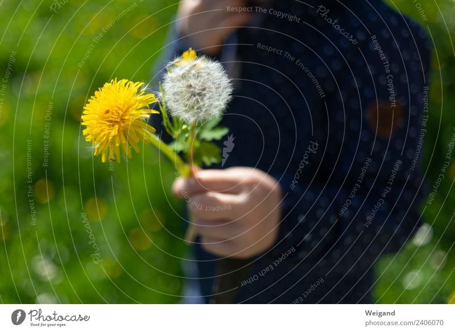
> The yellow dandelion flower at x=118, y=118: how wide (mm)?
Roughly 46 millimetres.
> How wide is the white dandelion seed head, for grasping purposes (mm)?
Roughly 39 millimetres.
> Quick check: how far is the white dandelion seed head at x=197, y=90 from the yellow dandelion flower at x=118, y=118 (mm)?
Roughly 48 millimetres.
